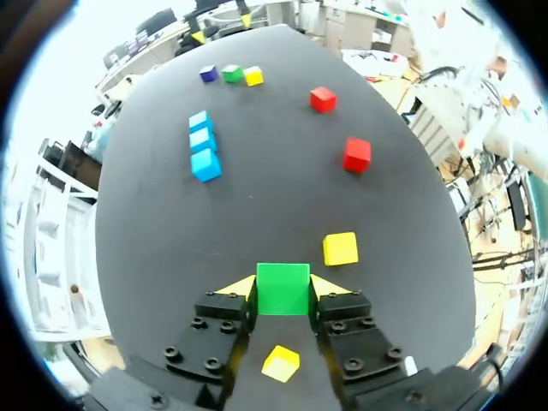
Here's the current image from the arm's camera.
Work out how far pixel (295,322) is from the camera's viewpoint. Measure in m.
The depth is 0.179 m.
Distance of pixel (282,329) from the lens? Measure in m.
The camera is 0.177 m from pixel (282,329).
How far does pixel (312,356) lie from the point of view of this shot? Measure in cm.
About 16.3 cm.
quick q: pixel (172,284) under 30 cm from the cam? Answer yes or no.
Yes.
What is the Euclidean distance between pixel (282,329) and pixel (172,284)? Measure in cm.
Roughly 15.7 cm.
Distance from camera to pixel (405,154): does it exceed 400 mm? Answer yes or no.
No.
